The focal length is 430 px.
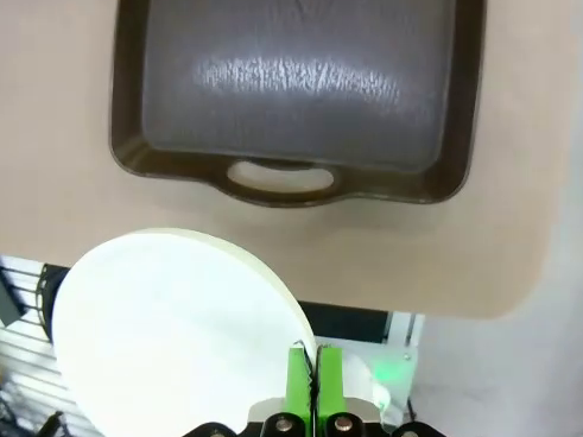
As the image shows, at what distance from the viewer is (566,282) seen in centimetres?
123.3

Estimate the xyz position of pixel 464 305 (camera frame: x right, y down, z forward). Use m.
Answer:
(0.158, 0.078, 0.364)

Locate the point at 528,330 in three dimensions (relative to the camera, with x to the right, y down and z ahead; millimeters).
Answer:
(822, 377, 1297)

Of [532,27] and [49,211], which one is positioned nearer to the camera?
[532,27]

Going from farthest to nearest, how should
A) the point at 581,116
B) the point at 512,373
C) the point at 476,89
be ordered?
1. the point at 512,373
2. the point at 581,116
3. the point at 476,89

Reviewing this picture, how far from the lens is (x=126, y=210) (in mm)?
378

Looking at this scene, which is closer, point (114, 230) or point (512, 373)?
point (114, 230)

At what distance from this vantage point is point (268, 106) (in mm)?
339

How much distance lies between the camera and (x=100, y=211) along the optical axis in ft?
1.251

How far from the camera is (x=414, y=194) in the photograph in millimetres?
326

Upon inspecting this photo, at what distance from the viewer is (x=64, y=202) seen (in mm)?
384

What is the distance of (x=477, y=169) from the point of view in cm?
33.4

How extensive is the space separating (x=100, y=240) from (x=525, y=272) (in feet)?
1.315

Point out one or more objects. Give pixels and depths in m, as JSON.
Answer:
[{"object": "white bowl", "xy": [163, 328], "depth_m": 0.176}]

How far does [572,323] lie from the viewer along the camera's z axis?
1.267m

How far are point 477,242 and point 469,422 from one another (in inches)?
55.85

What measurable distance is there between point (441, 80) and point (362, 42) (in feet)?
0.226
